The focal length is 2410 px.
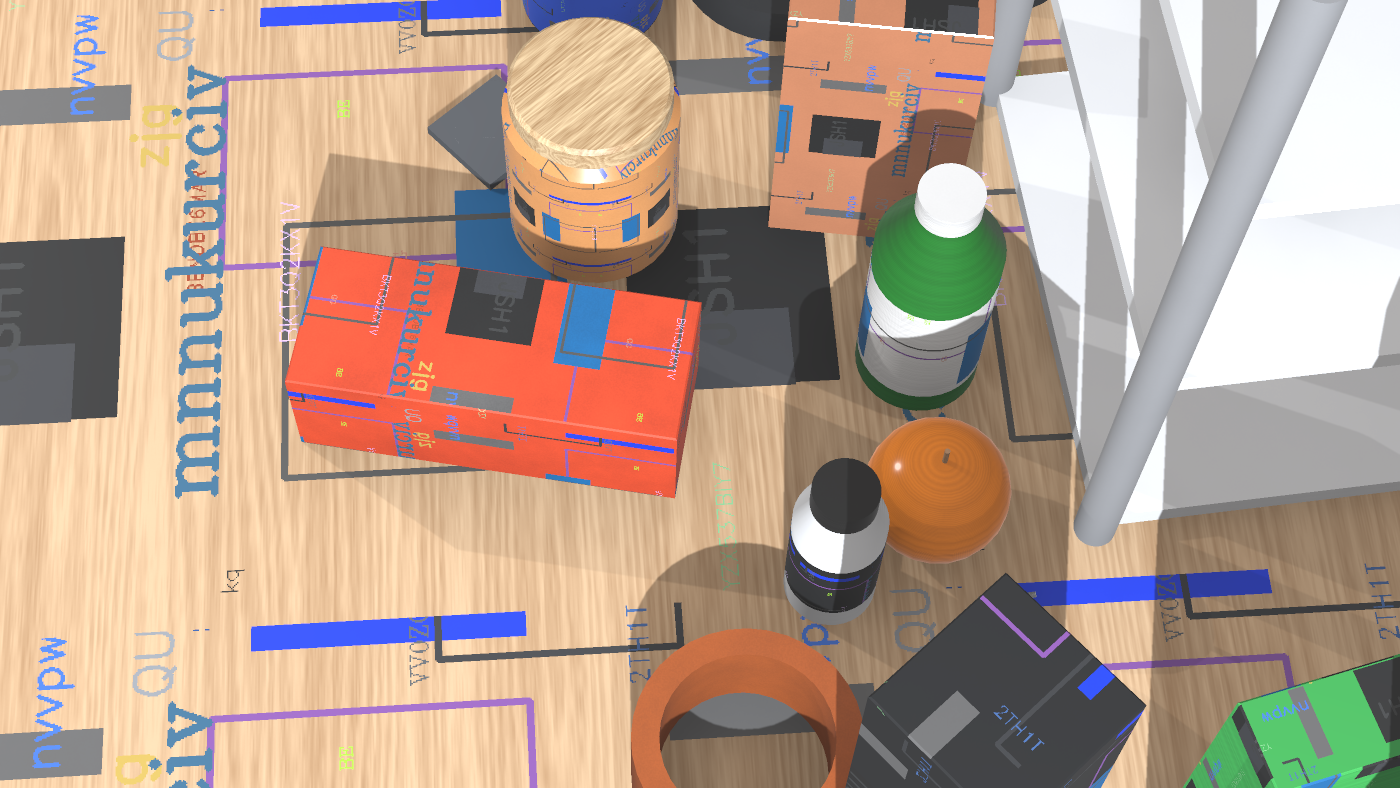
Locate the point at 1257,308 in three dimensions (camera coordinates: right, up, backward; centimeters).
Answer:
(23.6, 3.6, -102.0)

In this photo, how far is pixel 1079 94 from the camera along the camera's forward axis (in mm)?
1072

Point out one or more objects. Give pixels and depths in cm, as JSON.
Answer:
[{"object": "box", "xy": [873, 105], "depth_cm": 110.2}, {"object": "bottle", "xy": [836, 543], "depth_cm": 103.9}]

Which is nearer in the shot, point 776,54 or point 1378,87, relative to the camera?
point 1378,87

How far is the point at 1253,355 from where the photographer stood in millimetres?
1010

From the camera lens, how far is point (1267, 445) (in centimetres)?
114.5

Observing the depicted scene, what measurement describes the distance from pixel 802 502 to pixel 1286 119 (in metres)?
0.315

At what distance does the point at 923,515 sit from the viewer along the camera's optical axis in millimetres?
1078

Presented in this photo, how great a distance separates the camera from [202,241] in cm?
119.5

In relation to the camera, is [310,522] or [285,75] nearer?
[310,522]

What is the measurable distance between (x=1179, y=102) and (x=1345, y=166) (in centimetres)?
18.5

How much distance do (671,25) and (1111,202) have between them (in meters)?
0.311

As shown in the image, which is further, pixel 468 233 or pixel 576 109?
pixel 468 233

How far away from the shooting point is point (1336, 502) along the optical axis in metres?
1.144

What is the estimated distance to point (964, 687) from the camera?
0.875m

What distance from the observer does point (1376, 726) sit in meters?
0.894

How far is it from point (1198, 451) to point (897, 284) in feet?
0.595

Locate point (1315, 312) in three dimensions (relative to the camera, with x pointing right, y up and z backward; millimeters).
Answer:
(260, 34, -1020)
